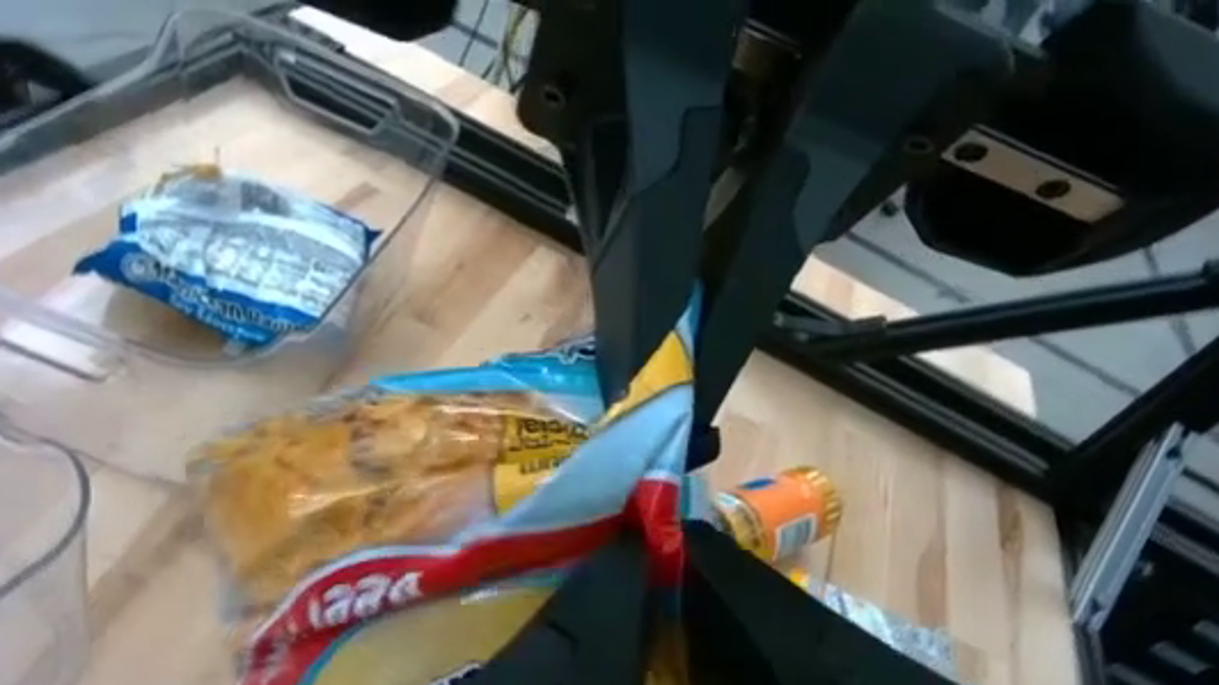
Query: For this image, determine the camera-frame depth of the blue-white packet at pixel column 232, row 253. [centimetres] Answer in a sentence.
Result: The z-distance from the camera to the blue-white packet at pixel column 232, row 253 is 40.0cm.
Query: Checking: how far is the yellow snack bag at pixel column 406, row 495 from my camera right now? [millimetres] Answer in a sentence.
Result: Measured from the camera, the yellow snack bag at pixel column 406, row 495 is 120mm away.
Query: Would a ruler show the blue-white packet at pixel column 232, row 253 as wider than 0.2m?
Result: no
